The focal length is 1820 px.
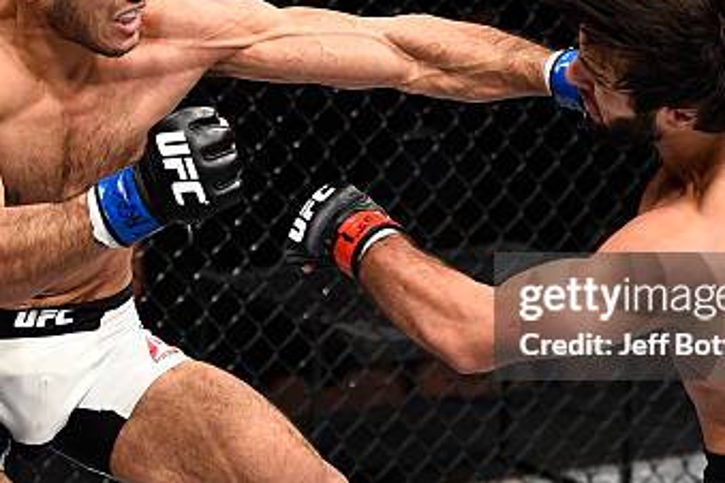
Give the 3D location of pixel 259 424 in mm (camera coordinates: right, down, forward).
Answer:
(-131, 234, 2348)

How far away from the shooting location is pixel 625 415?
3.79 meters

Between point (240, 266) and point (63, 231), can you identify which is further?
point (240, 266)

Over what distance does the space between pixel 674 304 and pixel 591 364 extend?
66.7 inches

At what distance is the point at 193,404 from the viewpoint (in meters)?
2.37

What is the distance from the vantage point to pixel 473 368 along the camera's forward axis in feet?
7.39

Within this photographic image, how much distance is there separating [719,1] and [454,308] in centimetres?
48

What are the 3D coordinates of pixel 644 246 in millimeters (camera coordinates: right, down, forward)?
(332, 6, 2148)

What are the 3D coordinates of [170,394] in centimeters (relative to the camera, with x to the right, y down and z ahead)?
(-25, 20, 239)

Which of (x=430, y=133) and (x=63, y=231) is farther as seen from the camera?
(x=430, y=133)

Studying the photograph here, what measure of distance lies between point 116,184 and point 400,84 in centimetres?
60

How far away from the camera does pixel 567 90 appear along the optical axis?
2441 mm

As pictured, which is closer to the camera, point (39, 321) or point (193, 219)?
point (193, 219)

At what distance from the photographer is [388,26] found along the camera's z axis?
8.43 ft

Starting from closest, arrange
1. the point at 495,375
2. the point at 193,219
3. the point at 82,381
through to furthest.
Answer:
1. the point at 193,219
2. the point at 82,381
3. the point at 495,375

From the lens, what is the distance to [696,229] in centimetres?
213

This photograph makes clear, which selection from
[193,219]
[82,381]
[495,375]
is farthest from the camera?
[495,375]

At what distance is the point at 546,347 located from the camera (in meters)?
2.24

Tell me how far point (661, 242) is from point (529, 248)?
6.07 ft

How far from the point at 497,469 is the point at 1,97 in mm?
1905

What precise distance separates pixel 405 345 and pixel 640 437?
783mm

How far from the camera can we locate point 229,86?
3.79 m

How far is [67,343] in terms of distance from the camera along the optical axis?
7.97 ft
